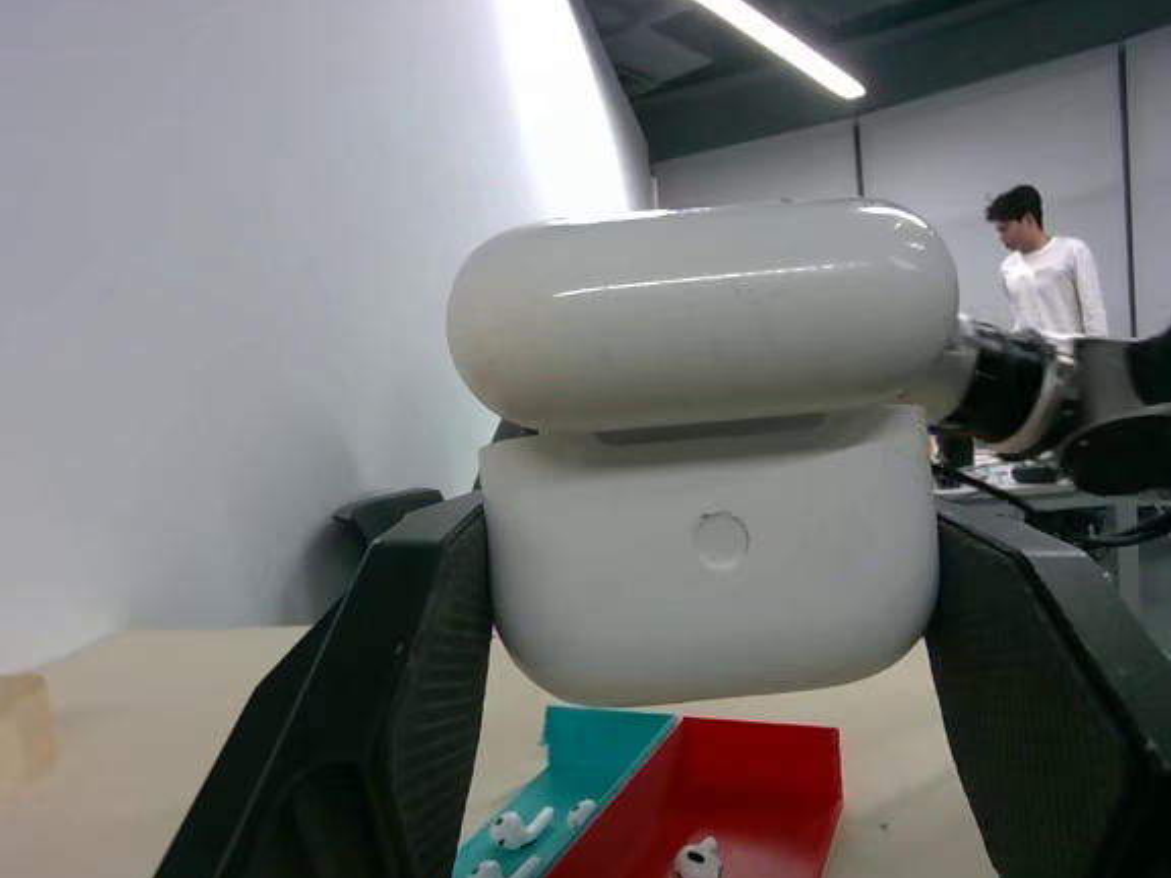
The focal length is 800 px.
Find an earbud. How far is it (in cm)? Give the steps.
Location: (509, 832)
Opposite edges: (490, 832), (546, 826)
Size in pixels = √((546 - 490)² + (832 - 826)²) = 56 px
Physical size ≈ 2.8 cm
Depth = focal length × physical size / size in pixels = 800 × 2.8 / 56 = 40.0 cm
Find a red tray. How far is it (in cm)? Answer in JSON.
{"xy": [743, 783], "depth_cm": 40.7}
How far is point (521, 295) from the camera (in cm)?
7.6
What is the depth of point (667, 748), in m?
0.402
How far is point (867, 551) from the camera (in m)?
0.085
